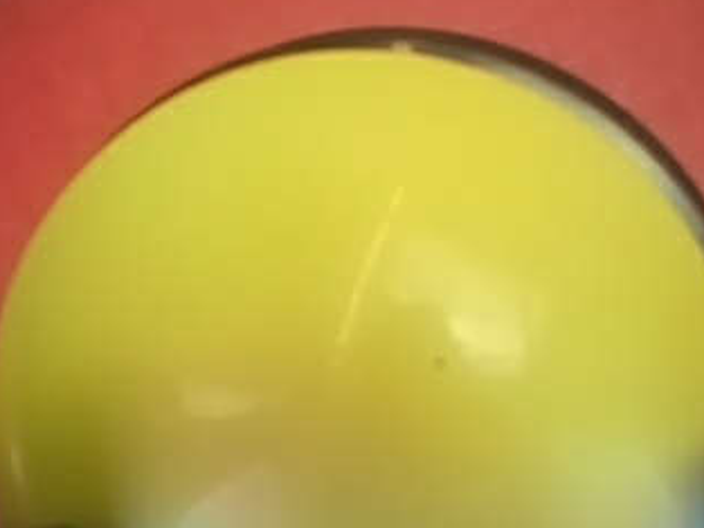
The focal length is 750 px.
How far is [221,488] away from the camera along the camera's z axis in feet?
0.23

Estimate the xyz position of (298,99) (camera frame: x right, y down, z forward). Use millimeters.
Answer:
(-5, -15, 68)

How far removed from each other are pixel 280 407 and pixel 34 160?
5.8 centimetres

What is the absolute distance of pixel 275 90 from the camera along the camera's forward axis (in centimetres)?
6.9

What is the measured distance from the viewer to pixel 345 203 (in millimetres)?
68

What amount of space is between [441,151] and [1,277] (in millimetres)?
67

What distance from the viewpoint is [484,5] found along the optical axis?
102 mm

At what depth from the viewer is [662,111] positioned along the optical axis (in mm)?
99

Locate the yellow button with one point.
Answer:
(372, 362)

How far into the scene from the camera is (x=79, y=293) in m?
0.07

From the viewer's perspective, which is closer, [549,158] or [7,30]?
[549,158]

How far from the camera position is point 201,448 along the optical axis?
0.07 m

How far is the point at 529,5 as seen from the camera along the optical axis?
102 mm

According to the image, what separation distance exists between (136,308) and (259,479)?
19mm

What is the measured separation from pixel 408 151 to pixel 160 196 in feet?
0.07

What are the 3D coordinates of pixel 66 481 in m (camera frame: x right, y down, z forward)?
(-0.027, 0.021, 0.071)

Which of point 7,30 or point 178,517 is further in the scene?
point 7,30
